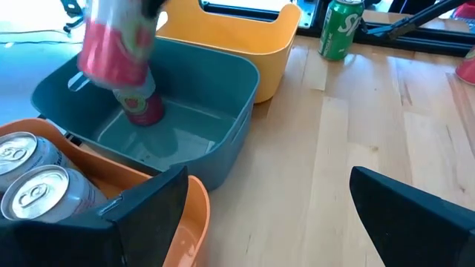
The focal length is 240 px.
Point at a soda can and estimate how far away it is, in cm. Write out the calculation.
Location: (139, 99)
Edges: (125, 111), (157, 93)
Size in pixels = sqrt((157 - 125)**2 + (111 - 93)**2) = 37 px
True size ~ 6.0 cm
Distance = focal length * true size / size in pixels = 240 * 6.0 / 37 = 38.9 cm
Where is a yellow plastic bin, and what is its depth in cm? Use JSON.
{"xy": [257, 40], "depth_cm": 51.9}
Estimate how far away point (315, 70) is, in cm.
50.9
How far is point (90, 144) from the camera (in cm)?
31.5
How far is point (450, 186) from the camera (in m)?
0.343
